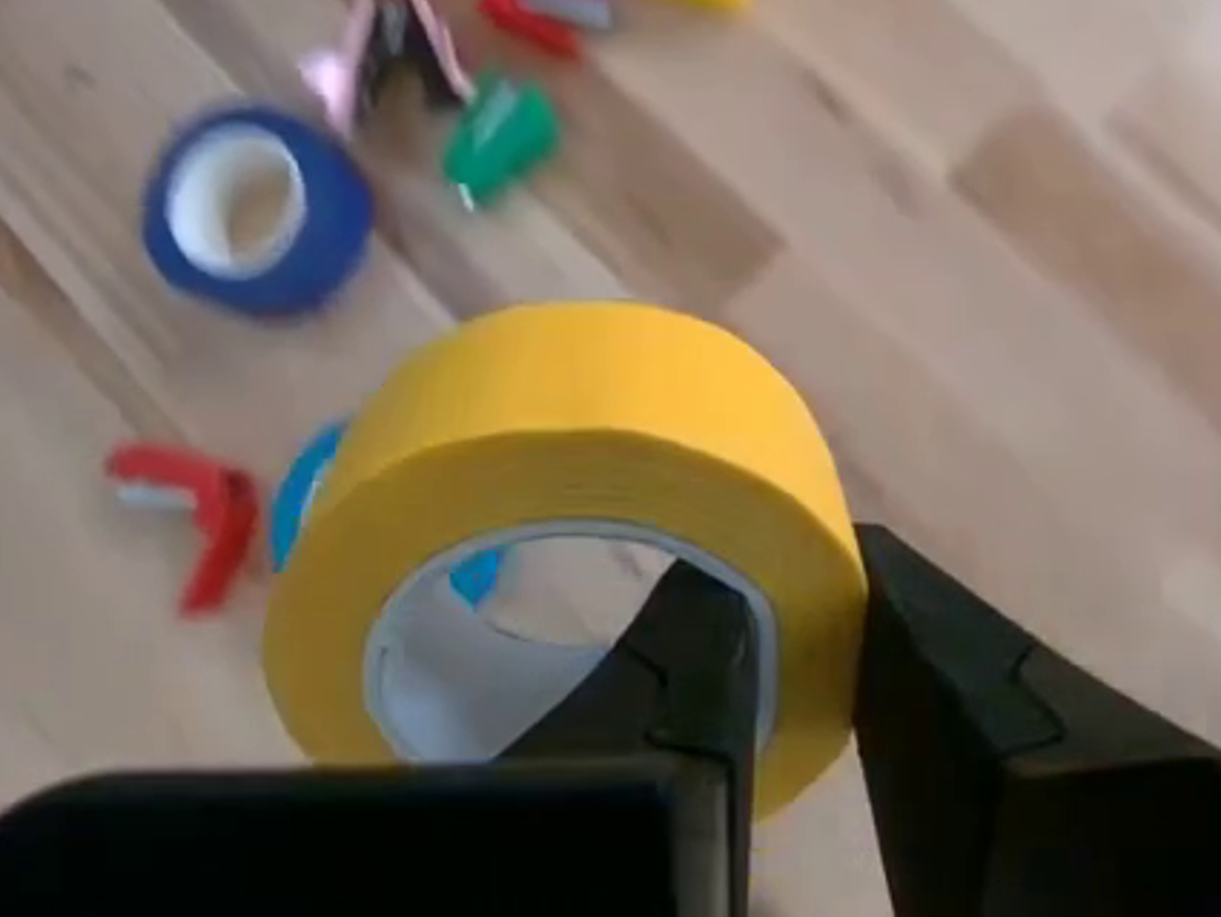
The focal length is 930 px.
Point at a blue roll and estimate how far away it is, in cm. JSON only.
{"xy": [247, 147], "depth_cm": 27.7}
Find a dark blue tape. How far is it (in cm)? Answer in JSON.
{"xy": [290, 287], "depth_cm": 27.3}
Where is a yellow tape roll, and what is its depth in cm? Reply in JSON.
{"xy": [591, 416], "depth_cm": 7.7}
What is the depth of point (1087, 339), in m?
0.26
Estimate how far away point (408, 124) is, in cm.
29.7
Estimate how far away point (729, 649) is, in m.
0.07
